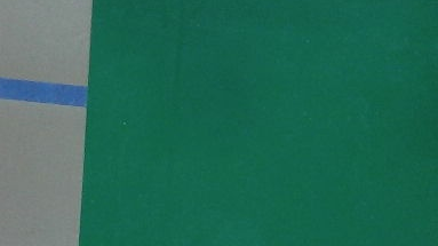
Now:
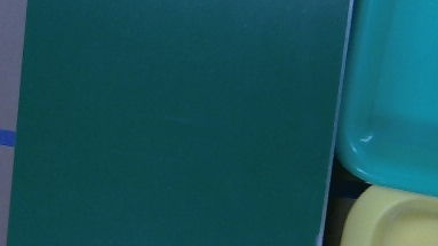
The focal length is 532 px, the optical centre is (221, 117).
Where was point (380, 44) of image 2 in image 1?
out of view
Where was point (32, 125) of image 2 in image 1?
[107, 56]
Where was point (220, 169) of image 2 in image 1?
[374, 105]
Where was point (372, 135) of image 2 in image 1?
out of view
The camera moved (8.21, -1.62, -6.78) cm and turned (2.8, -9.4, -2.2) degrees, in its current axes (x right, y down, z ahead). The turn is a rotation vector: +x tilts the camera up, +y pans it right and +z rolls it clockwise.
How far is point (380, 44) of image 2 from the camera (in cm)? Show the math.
Match in image 1: out of view, so can't triangulate
Estimated depth ≈ 27.8 cm
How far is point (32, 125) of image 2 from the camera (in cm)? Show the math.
Match in image 1: (107, 56)
Lens distortion: small
Without the rotation = (107, 56) rotated by (-2.8, 9.4, 2.2) degrees = (198, 81)
Shift in x = 198 − 32 = 166 px
Pixels from centre = 198 − 221 = -23 px
Depth = (focal length × move right − pixels from centre × move ahead) ÷ shift = (532 × 8.21 − (-23) × (-6.78)) ÷ 166 = (4367.72 − 155.94) ÷ 166 = 4211.78 ÷ 166 = 25.4 cm
